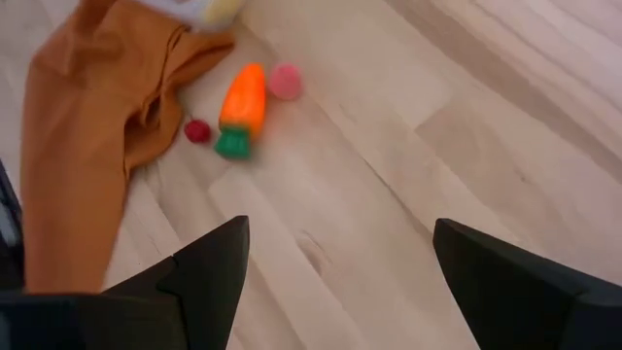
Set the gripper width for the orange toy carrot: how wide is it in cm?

4 cm.

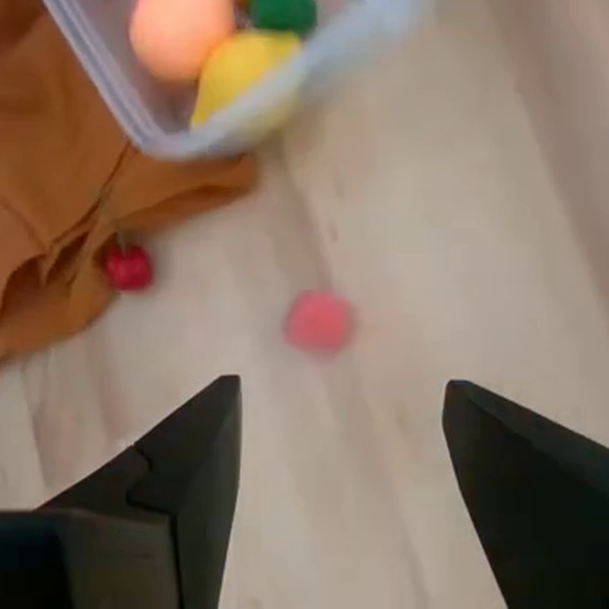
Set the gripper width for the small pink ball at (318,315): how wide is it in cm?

3 cm.

